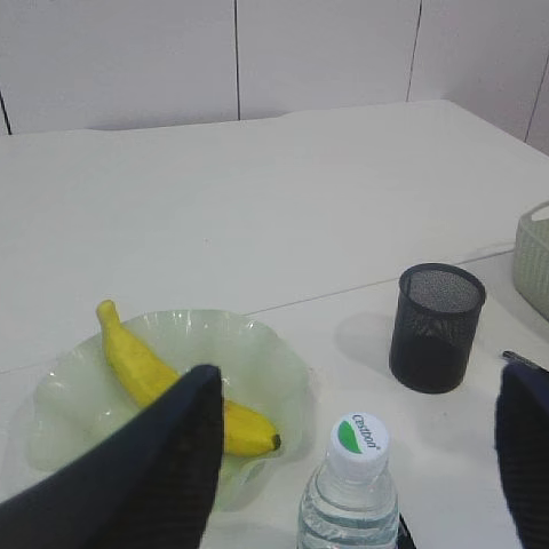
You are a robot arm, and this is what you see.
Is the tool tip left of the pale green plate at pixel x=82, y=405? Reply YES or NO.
NO
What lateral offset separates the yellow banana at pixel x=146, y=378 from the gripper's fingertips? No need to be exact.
Lining my fingers up with the yellow banana at pixel x=146, y=378 takes a sideways move of 182 mm to the left.
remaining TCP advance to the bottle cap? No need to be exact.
Measured along the approach axis, the fingertips are short of the bottle cap by 128 mm.
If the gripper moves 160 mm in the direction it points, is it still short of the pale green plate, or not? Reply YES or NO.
YES
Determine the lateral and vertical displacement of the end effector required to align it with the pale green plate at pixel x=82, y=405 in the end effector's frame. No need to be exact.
The alignment correction needed for the pale green plate at pixel x=82, y=405 in the gripper frame is 230 mm to the left and 218 mm down.
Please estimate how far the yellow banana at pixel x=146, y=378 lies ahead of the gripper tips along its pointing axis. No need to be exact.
Depth-wise, along the approach, the yellow banana at pixel x=146, y=378 lies in front of the fingers by 322 mm.
